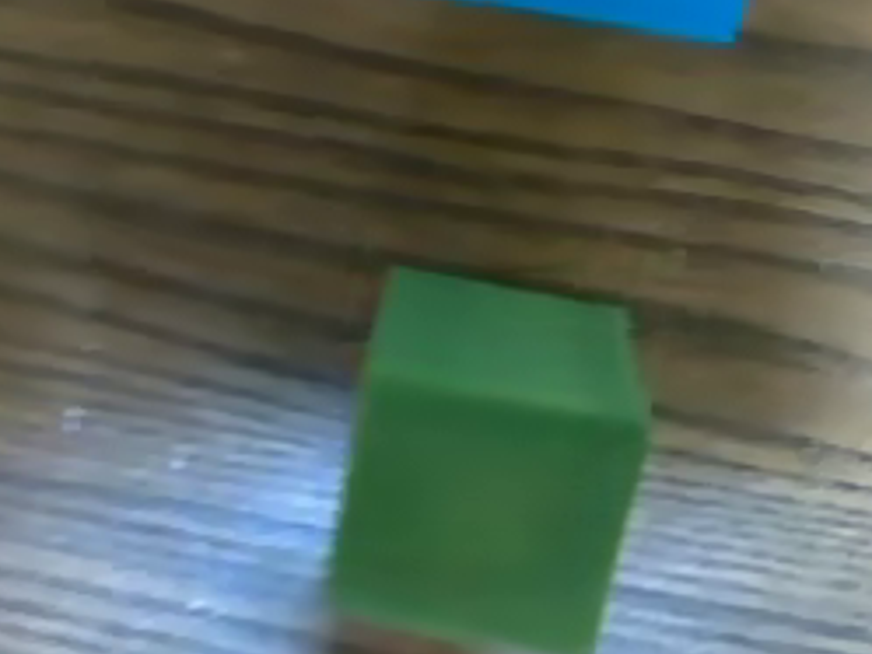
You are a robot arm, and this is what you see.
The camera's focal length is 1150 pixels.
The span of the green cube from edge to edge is 2.5 cm.
